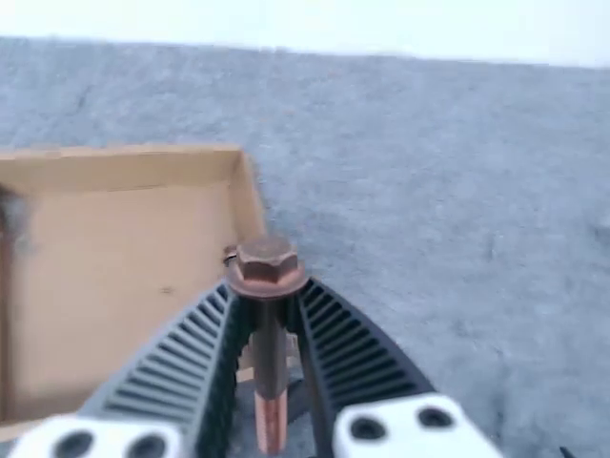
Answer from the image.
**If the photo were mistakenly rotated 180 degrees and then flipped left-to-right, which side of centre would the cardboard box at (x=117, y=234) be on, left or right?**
left

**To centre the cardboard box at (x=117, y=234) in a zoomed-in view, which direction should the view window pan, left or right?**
left

